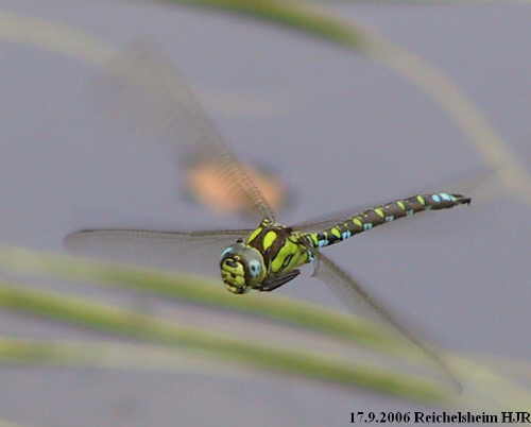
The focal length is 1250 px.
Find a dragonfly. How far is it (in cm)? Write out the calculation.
Position in the image: (269, 236)
Opposite edges: (116, 73), (460, 386)
Span in pixels = √((460 - 116)² + (386 - 73)²) = 465 px
Physical span ≈ 8.6 cm
Depth = focal length · physical span / span in pixels = 1250 · 8.6 / 465 = 23.1 cm
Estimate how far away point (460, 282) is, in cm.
31.5
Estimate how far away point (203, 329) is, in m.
0.252
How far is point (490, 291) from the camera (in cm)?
31.3
